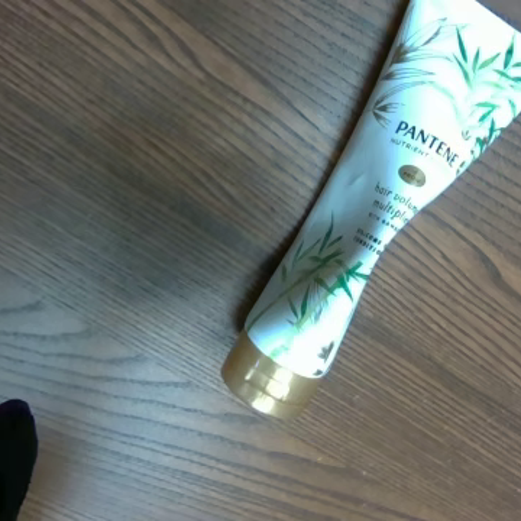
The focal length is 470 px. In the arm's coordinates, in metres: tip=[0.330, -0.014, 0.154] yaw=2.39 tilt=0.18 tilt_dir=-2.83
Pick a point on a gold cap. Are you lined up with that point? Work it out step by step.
Gold cap: at (278, 391)
Where the gripper would land: (244, 234)
Error right in the image ≈ 0.013 m
Error up in the image ≈ -0.064 m
Image right, in the arm's axes = (cos(yaw), sin(yaw)) = (cos(2.39), sin(2.39)) = (-0.731, 0.683)
Image up, in the arm's axes = (-sin(yaw), cos(yaw)) = (-0.683, -0.731)
Move = error right × image right + error up × image up = 0.013 × (-0.731, 0.683) + (-0.064) × (-0.683, -0.731) = (0.034, 0.056) m
New position = tip + move = (0.330, -0.014) + (0.034, 0.056) = (0.364, 0.042) m
Distance to move = √(0.034² + 0.056²) = 0.066 m
Lined up (within 0.02 m)? 0.066 ≥ 0.02, so no
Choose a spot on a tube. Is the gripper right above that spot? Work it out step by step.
Tube: at (465, 73)
Where the gripper would land: (244, 234)
Error right in the image ≈ 0.095 m
Error up in the image ≈ 0.080 m
Image right, in the arm's axes = (cos(yaw), sin(yaw)) = (cos(2.39), sin(2.39)) = (-0.731, 0.683)
Image up, in the arm's axes = (-sin(yaw), cos(yaw)) = (-0.683, -0.731)
Move = error right × image right + error up × image up = 0.095 × (-0.731, 0.683) + 0.080 × (-0.683, -0.731) = (-0.124, 0.006) m
New position = tip + move = (0.330, -0.014) + (-0.124, 0.006) = (0.206, -0.008) m
Distance to move = √((-0.124)² + 0.006²) = 0.124 m
Lined up (within 0.02 m)? 0.124 ≥ 0.02, so no
